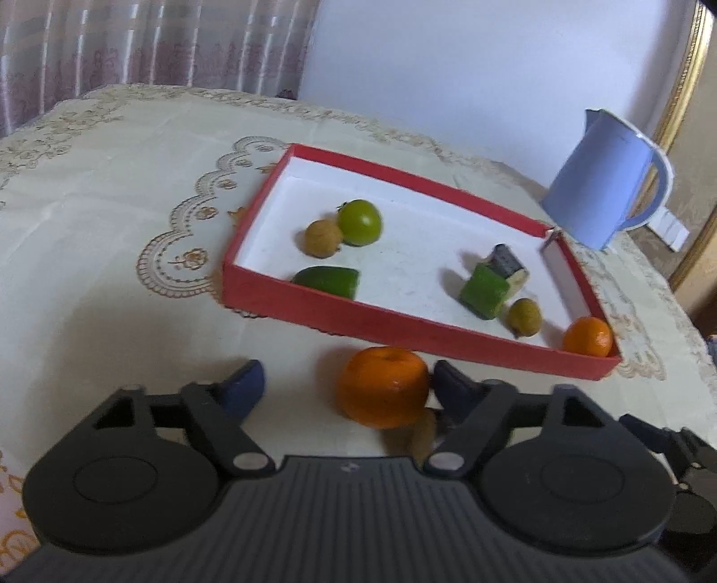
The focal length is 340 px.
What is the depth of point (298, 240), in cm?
24.9
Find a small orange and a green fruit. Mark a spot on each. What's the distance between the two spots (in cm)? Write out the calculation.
Small orange: pixel (382, 389), depth ≈ 14.0 cm
Green fruit: pixel (359, 221), depth ≈ 24.3 cm
Difference across the image ≈ 9.2 cm
Depth difference = 24.3 - 14.0 = 10.3 cm
Total distance = √(difference across the image² + depth difference²) = √(9.2² + 10.3²) = 13.8 cm
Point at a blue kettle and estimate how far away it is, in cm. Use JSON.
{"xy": [591, 197], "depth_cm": 43.9}
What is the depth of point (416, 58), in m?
0.93
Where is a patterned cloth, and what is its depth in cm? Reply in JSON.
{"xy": [125, 189], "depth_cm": 24.0}
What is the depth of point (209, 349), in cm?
16.6
